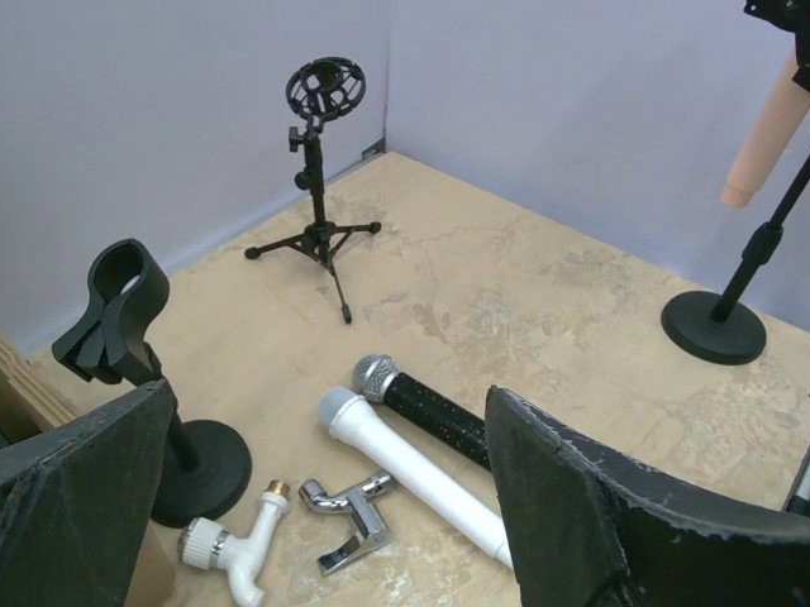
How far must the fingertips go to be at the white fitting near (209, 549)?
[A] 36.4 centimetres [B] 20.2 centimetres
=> [A]
